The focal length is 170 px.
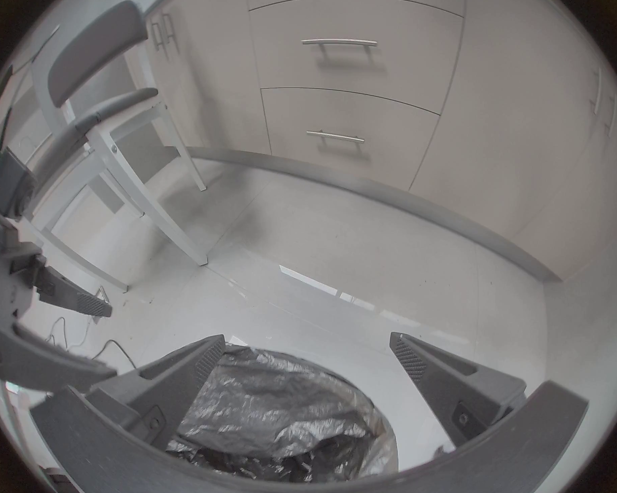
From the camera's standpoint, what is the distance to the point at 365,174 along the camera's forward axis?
0.473 m

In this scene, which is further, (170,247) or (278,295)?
(170,247)

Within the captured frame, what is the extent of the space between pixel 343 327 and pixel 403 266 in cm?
23.6

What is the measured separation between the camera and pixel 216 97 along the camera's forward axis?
16.79 inches

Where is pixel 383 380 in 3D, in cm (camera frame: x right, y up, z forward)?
(16.4, -28.9, 30.1)

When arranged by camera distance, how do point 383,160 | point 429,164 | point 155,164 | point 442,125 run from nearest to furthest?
point 442,125, point 429,164, point 383,160, point 155,164

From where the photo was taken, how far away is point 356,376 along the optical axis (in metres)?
0.310

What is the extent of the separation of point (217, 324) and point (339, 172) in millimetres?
582

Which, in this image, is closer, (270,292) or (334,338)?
(334,338)

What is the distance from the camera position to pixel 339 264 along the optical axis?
45.6 cm

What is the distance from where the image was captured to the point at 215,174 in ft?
2.334

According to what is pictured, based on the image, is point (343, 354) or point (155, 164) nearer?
point (343, 354)

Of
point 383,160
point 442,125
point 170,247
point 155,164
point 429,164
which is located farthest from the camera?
point 155,164

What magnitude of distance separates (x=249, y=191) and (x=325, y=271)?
1.387 ft

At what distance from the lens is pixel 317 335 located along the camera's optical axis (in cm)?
36.0

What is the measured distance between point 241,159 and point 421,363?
0.871m

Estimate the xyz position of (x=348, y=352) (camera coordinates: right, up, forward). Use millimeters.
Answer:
(87, -229, 340)

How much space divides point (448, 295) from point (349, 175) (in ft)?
1.571

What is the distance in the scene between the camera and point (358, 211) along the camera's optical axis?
21.92 inches

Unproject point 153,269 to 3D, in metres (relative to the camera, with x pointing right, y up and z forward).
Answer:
(-0.506, -0.073, 0.448)

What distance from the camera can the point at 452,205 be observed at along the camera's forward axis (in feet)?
1.316

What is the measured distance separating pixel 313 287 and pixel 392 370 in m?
0.267

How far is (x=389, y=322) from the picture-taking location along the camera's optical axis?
0.370 metres
